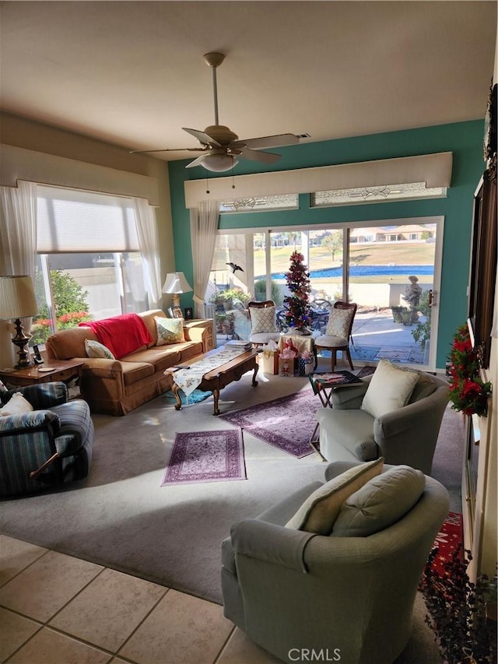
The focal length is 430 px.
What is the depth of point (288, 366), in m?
5.94
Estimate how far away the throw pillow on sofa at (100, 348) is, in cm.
487.1
